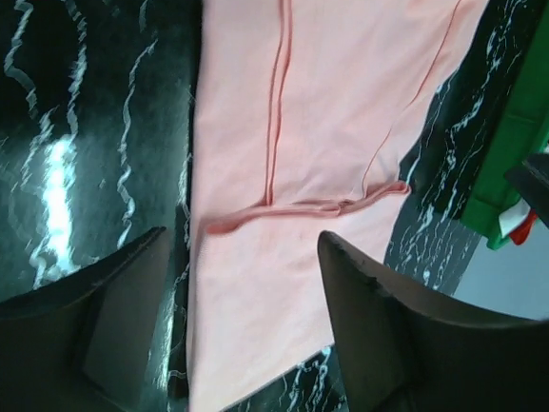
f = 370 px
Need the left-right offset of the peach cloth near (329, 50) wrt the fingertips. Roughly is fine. Right: 6 cm
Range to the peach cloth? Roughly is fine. 25 cm
